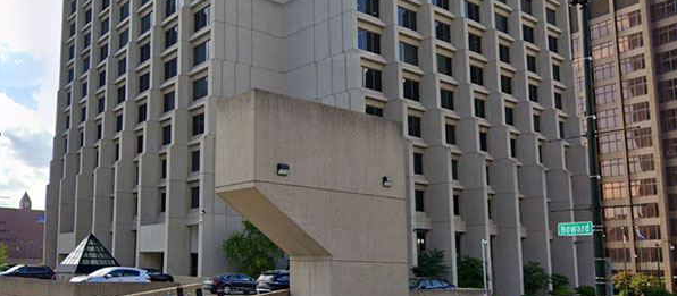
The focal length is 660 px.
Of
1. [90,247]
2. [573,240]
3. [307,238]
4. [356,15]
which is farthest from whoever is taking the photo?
[573,240]

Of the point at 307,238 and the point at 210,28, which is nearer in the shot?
the point at 307,238

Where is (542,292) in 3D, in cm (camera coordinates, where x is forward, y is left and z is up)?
(6175, -1871, -1328)

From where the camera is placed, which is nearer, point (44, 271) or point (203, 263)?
point (44, 271)

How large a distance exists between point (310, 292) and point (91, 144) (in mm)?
56656

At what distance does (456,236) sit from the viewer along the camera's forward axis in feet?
194

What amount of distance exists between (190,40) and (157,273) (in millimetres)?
24336

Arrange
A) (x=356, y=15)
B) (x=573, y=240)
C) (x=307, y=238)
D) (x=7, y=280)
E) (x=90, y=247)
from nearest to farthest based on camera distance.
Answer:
(x=307, y=238) → (x=7, y=280) → (x=90, y=247) → (x=356, y=15) → (x=573, y=240)

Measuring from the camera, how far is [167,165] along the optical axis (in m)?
56.5

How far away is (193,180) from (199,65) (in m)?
9.92

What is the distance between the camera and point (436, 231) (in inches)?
2168

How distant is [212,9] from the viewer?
54794mm

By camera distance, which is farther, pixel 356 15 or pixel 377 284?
pixel 356 15

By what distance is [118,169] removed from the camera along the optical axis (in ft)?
203

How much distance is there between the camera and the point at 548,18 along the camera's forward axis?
75790 millimetres

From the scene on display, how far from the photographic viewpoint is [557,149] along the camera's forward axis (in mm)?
68770

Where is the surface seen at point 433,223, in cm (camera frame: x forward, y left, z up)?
(5536, -784, -632)

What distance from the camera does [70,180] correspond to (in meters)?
74.7

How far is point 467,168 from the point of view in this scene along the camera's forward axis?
5947 cm

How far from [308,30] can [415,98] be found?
1088cm

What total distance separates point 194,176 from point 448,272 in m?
22.3

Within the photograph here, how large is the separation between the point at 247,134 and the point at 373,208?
5388 millimetres

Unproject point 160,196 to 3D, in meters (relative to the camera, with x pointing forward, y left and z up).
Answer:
(59.78, 16.25, -4.46)
